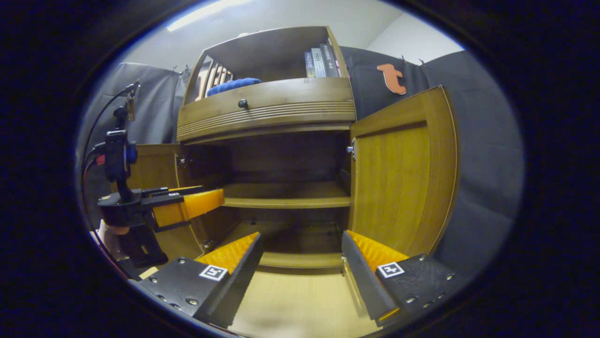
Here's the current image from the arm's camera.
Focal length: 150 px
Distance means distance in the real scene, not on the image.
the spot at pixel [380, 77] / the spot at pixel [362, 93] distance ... 219 millimeters
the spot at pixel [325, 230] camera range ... 696 millimeters
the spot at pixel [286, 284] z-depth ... 432 millimeters
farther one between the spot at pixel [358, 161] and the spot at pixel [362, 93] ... the spot at pixel [362, 93]
